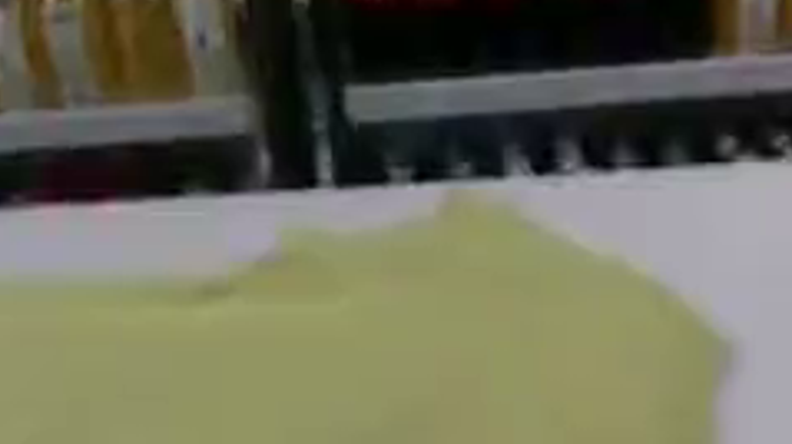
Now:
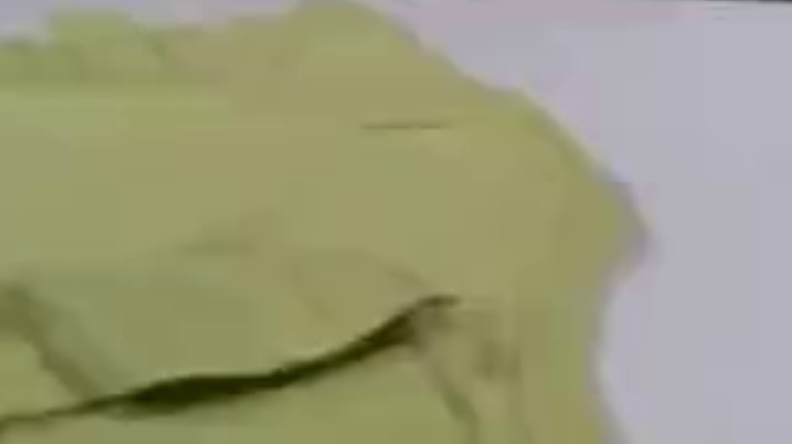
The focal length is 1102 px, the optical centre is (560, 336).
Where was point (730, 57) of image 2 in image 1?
[773, 214]
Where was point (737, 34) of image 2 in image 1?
[775, 194]
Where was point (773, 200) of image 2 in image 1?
out of view
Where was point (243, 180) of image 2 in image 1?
[451, 350]
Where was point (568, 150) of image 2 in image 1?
[669, 304]
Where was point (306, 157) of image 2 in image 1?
[488, 328]
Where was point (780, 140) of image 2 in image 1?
out of view
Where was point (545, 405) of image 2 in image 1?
out of view
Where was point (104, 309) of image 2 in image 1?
out of view
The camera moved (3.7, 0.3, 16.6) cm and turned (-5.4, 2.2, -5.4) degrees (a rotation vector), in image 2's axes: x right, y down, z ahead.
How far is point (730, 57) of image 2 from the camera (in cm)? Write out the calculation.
In image 1: (773, 214)
Lens distortion: small
Corrected for the turn = (773, 214) rotated by (5.4, -2.2, 5.4) degrees = (748, 128)
Shift in y = 128 - 57 = 71 px
Pixels from centre = 128 - 336 = -208 px
Depth = (focal length · move down - pixels from centre · move ahead) / shift = (1102 · 0.3 - (-208) · 16.6) / 71 = (330.6 - (-3452.8)) / 71 = 3783.4 / 71 = 53.3 cm
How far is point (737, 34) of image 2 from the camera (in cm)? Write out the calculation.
In image 1: (775, 194)
Lens distortion: small
Corrected for the turn = (775, 194) rotated by (5.4, -2.2, 5.4) degrees = (752, 108)
Shift in y = 108 - 34 = 74 px
Pixels from centre = 108 - 336 = -228 px
Depth = (focal length · move down - pixels from centre · move ahead) / shift = (1102 · 0.3 - (-228) · 16.6) / 74 = (330.6 - (-3784.8)) / 74 = 4115.4 / 74 = 55.6 cm
